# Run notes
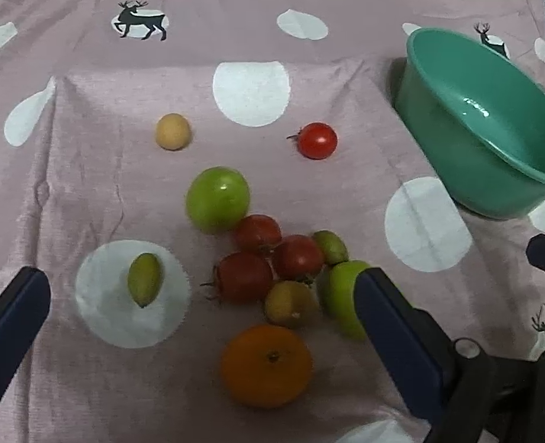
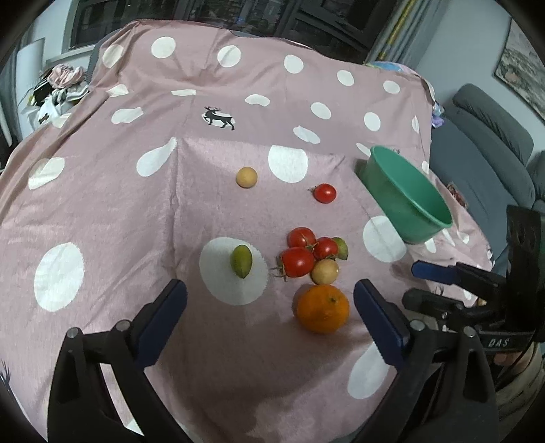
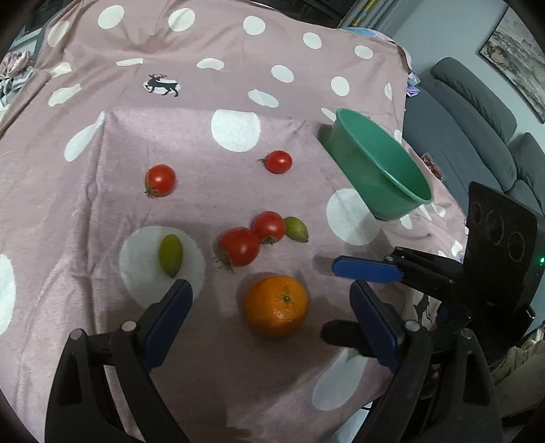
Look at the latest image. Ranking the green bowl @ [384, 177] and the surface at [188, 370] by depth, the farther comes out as the green bowl @ [384, 177].
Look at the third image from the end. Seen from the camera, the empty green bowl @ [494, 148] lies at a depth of 21.1 centimetres.
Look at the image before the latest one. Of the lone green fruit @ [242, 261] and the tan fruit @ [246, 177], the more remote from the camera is the tan fruit.
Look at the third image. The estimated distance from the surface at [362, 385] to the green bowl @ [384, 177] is 22.5 centimetres.
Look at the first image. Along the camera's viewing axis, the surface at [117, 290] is 19.0 centimetres out.
